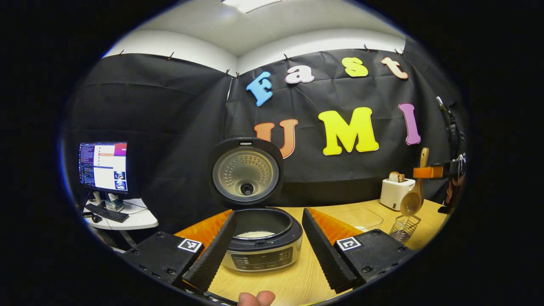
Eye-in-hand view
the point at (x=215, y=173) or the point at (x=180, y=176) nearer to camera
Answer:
the point at (x=215, y=173)
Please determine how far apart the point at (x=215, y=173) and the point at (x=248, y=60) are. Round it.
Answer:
73 inches
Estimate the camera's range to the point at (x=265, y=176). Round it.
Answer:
15 inches
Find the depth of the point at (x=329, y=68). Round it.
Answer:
27 inches
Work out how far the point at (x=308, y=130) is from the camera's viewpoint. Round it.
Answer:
30 inches
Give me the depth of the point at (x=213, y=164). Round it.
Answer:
13 inches
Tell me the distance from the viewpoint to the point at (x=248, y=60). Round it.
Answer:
55 inches
